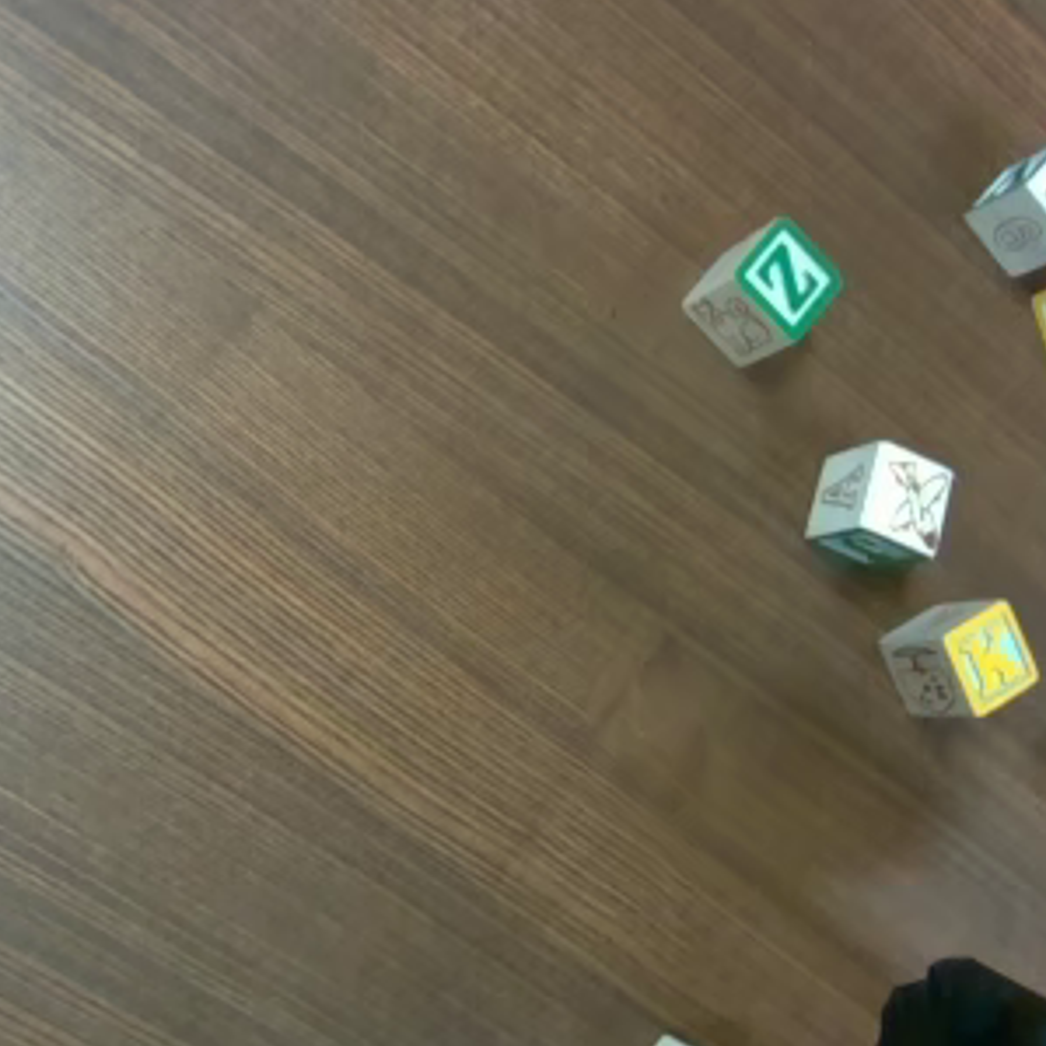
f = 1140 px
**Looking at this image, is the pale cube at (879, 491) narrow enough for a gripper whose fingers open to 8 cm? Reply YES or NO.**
YES.

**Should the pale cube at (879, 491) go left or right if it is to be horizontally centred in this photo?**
Left.

